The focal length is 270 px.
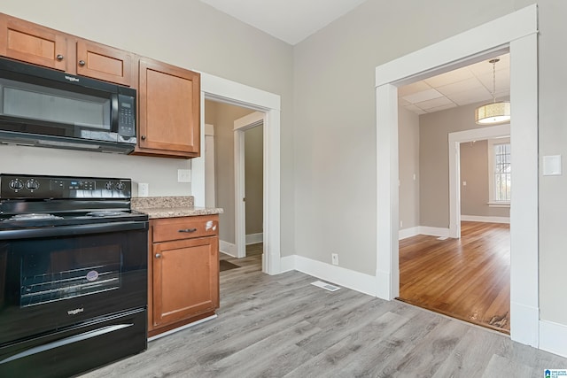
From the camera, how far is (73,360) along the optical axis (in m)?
1.60

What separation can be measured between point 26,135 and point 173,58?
57.5 inches

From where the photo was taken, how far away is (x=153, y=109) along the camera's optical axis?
2.24m

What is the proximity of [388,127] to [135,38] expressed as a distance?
2.54m

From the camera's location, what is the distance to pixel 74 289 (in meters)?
1.64

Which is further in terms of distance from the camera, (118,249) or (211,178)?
(211,178)

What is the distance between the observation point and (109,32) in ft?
7.59

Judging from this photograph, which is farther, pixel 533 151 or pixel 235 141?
pixel 235 141

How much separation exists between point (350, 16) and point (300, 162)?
1.82 meters

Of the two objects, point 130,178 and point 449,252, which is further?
point 449,252

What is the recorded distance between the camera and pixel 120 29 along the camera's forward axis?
2.37 meters

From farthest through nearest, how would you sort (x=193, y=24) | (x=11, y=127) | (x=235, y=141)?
(x=235, y=141), (x=193, y=24), (x=11, y=127)

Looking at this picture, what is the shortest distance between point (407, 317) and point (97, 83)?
10.1ft

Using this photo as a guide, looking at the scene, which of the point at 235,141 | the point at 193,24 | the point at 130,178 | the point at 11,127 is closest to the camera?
the point at 11,127

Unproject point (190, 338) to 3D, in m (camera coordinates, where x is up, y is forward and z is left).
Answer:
(-1.13, 2.02, 0.70)

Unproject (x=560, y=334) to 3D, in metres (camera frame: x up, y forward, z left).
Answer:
(-0.96, 1.78, -1.84)

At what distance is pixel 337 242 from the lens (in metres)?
3.27

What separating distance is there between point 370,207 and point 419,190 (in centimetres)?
449

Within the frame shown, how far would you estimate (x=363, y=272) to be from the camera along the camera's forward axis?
296 cm

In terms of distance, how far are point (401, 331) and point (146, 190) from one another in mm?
2476

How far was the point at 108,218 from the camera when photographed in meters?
1.72

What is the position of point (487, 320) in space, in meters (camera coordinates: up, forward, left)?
(-1.12, 2.27, -1.73)

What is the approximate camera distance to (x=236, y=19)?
10.4ft
